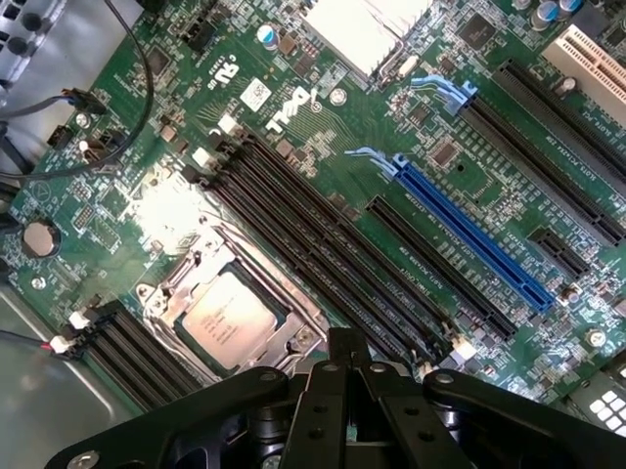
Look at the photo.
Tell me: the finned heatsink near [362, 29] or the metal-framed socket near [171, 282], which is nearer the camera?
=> The finned heatsink.
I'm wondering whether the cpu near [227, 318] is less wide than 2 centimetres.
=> No.
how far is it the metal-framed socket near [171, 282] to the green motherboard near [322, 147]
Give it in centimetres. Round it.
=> About 11 centimetres.
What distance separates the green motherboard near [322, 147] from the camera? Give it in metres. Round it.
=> About 0.19 metres.
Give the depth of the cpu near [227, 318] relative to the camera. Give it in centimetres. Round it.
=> About 20 centimetres.
